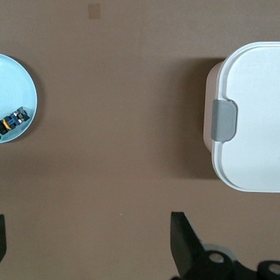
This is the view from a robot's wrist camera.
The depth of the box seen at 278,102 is 16.9 in.
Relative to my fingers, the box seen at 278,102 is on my right.
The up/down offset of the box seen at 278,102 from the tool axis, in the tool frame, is 2.1 in up.
